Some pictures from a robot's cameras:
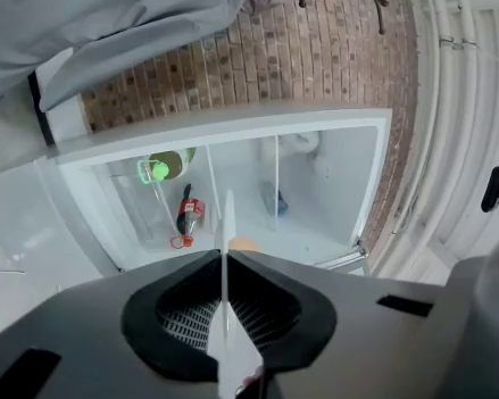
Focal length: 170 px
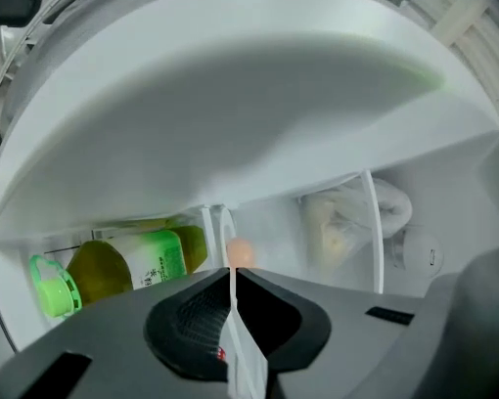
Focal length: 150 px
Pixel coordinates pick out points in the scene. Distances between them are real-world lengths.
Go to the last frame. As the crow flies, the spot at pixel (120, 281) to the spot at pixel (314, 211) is 15.5 in.
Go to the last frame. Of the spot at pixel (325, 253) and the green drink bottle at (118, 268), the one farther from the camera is the spot at pixel (325, 253).
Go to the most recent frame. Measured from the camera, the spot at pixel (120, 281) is 3.5 in away.
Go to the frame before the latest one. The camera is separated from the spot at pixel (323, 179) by 25.4 in.
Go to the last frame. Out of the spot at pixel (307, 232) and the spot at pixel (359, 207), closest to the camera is the spot at pixel (359, 207).
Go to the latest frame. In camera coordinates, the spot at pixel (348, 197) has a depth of 11.2 in.
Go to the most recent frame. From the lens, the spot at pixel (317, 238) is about 14.6 in away.
